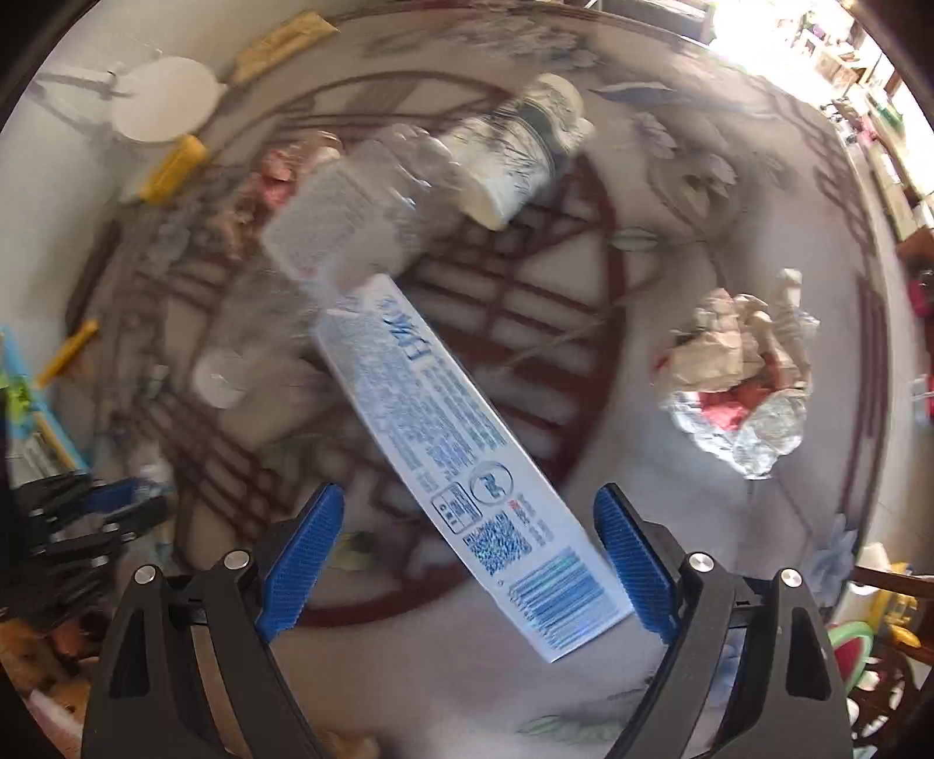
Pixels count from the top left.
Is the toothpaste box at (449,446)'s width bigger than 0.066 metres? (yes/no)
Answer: no
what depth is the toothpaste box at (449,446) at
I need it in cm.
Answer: 10.5 centimetres
